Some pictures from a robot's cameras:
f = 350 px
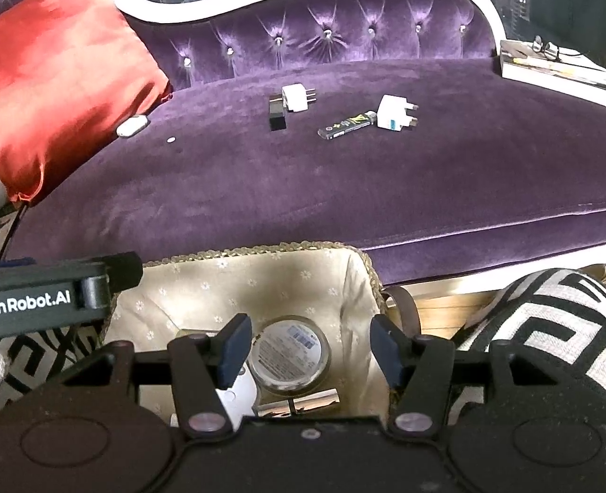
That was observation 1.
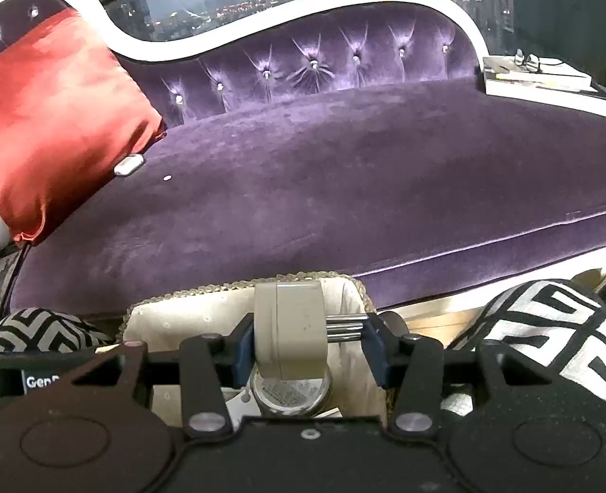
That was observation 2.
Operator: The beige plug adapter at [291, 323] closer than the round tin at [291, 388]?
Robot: yes
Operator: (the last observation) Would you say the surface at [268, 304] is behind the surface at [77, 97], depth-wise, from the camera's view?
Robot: no
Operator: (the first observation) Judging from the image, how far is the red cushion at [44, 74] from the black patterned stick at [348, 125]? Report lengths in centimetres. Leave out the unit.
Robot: 47.9
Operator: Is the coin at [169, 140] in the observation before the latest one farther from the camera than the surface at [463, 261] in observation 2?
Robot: yes
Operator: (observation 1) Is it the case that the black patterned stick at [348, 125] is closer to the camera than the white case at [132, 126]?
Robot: yes
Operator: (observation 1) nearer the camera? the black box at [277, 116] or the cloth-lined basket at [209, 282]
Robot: cloth-lined basket
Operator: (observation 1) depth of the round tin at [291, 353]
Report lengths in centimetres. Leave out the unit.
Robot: 29.8
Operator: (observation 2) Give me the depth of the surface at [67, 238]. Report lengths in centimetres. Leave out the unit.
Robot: 43.1
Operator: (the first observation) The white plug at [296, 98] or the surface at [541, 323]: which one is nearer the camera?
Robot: surface at [541, 323]
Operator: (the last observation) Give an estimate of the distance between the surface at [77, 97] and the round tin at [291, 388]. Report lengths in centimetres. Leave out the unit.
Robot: 57.4
